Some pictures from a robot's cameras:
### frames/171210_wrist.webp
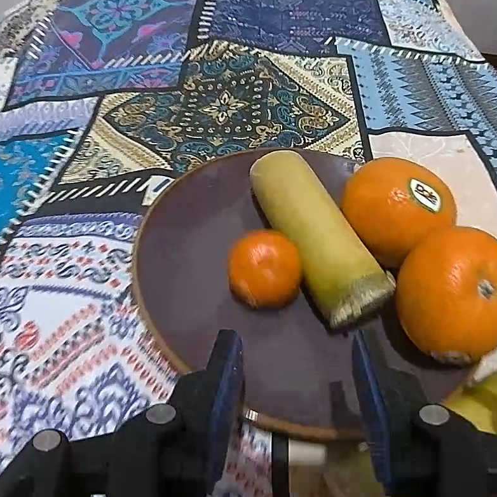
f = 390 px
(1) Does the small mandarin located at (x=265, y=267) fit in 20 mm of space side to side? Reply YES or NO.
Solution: NO
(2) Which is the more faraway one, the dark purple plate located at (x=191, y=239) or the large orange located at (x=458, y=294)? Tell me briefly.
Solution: The dark purple plate lies farther out.
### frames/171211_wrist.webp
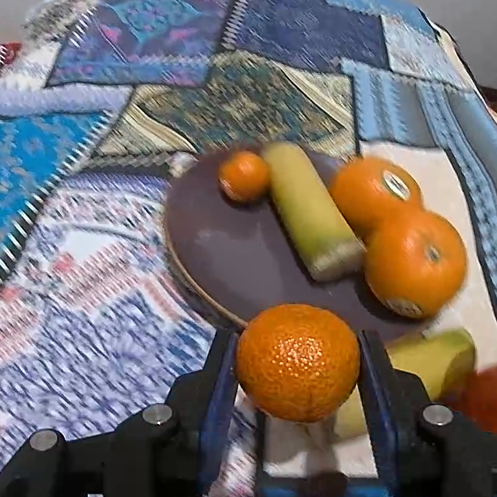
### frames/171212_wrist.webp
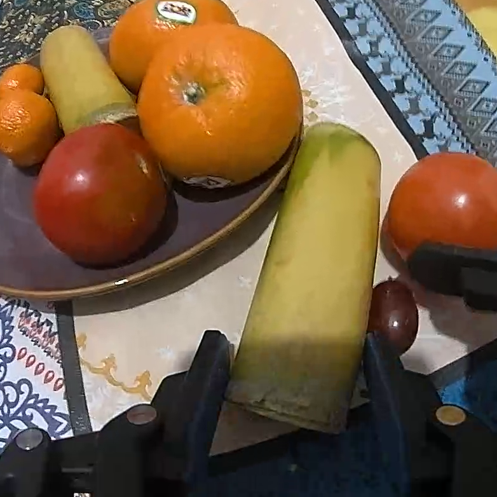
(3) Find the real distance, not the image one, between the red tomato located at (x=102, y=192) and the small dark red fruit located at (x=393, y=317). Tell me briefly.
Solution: It's about 100 mm.
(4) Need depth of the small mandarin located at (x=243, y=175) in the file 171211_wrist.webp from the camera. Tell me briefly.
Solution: 258 mm from the camera.
